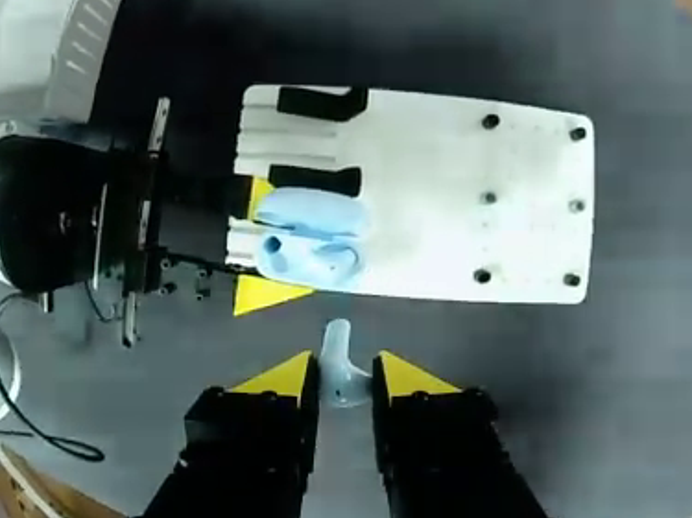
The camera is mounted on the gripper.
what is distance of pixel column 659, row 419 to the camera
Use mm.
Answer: 295mm
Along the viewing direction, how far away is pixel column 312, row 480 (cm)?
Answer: 32.2cm
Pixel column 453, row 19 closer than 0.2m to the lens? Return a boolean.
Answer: false
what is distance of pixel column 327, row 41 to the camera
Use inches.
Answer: 11.5in
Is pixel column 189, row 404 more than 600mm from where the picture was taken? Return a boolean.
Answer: false
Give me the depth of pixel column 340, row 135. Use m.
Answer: 0.289m
